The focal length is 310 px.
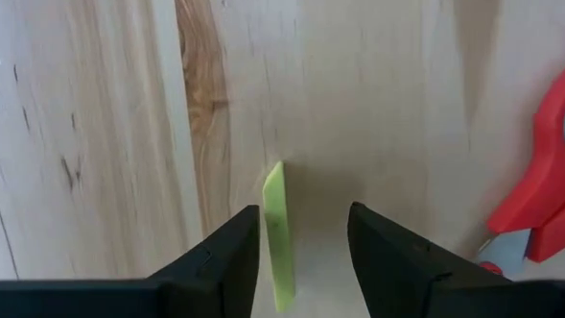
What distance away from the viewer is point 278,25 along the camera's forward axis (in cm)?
11.4

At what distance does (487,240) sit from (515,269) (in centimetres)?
1.5

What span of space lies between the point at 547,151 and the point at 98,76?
16.6 centimetres

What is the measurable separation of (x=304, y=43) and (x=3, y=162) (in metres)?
0.127

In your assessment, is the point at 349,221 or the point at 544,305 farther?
the point at 349,221

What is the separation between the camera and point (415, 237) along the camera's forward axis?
7.8 centimetres

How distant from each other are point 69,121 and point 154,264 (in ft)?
0.215

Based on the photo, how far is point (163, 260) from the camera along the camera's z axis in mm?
125

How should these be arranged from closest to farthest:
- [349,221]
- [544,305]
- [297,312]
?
[544,305]
[349,221]
[297,312]

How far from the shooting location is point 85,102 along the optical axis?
118 mm

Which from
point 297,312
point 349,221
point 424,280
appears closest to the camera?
point 424,280

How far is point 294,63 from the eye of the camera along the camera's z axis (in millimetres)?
116

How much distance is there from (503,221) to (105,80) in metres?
0.158

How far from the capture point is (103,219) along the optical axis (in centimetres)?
12.4

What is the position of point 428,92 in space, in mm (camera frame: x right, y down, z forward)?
(54, -25, 116)

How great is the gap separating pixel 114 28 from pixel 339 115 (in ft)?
0.295

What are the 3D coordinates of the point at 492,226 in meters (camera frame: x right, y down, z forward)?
(0.080, 0.026, 0.117)

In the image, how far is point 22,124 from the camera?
0.393ft

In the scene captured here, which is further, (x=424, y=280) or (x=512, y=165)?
(x=512, y=165)

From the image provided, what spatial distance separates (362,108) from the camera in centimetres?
11.7

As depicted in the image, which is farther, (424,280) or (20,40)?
(20,40)

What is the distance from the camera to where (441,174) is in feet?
0.391

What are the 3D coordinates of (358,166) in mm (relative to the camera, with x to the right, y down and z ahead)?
(29, 3, 120)
